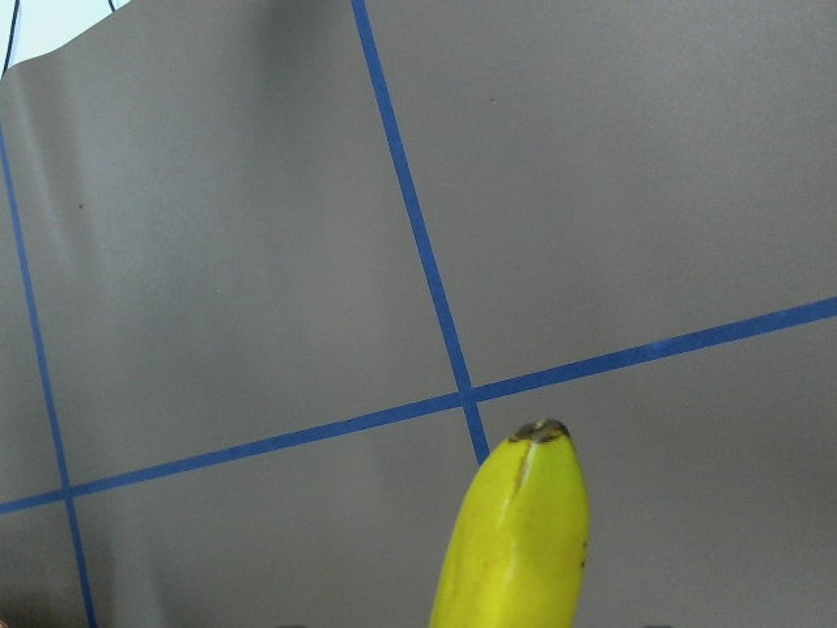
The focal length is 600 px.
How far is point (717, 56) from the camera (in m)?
0.352
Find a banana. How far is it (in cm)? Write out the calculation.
Location: (513, 569)
Endpoints: (457, 516), (587, 543)
Apparent size = sqrt((587 - 457)**2 + (543 - 516)**2) = 133 px
True size ~ 3.8 cm
Depth = focal length * true size / apparent size = 600 * 3.8 / 133 = 17.1 cm
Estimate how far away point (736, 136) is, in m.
0.348
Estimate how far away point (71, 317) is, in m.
0.554
